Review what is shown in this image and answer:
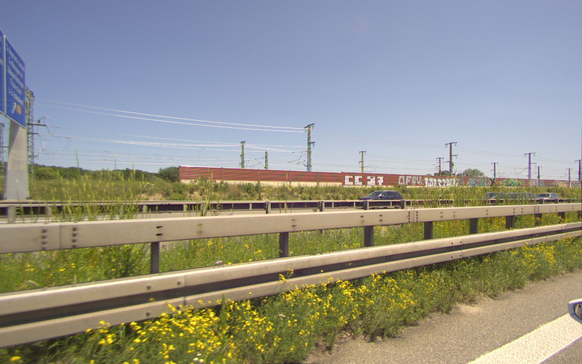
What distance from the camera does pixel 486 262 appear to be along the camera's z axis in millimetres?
4610

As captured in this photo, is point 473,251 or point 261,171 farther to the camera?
point 261,171

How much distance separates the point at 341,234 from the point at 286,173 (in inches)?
1445

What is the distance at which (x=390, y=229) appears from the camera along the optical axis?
626 cm

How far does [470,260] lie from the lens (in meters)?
4.68

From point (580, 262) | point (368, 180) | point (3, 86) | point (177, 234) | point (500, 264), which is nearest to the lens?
point (177, 234)

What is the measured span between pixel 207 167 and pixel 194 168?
1508 mm

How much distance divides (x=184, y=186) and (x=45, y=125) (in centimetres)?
2094

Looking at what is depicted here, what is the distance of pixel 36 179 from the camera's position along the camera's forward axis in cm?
2635

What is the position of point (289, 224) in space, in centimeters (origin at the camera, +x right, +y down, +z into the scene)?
(-4, 41, 319)

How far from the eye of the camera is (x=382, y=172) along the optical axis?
5272 centimetres

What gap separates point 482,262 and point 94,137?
7146 cm

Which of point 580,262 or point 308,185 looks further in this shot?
point 308,185

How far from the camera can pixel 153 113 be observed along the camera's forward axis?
4176cm

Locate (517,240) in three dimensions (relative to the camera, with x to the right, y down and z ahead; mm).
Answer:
(4059, 984, 5399)

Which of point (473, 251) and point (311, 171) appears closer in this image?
point (473, 251)

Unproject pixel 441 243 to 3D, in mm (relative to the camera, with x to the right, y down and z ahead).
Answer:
(2102, 804, 4229)

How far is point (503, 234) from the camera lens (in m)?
5.34

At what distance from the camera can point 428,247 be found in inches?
164

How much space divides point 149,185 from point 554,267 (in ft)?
106

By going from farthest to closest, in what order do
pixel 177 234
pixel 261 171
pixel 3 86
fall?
pixel 261 171 → pixel 3 86 → pixel 177 234

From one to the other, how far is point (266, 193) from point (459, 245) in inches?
1266

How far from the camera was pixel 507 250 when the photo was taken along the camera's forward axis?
4.81 m
